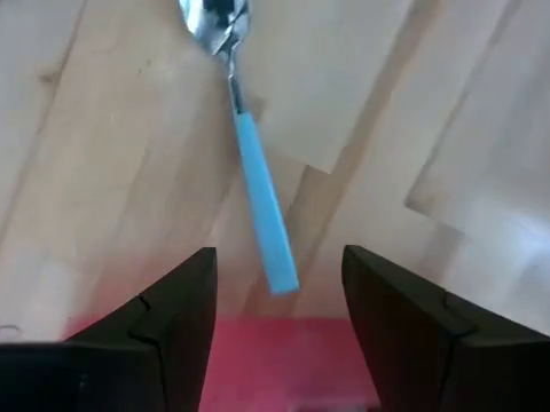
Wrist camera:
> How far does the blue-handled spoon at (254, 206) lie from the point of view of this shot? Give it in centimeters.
18.0 cm
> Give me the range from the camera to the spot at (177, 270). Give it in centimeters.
8.9 cm
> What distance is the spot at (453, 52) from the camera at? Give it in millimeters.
185 mm
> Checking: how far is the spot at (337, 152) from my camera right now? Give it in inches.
7.4 in
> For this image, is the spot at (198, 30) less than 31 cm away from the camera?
yes
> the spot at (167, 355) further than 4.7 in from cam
no
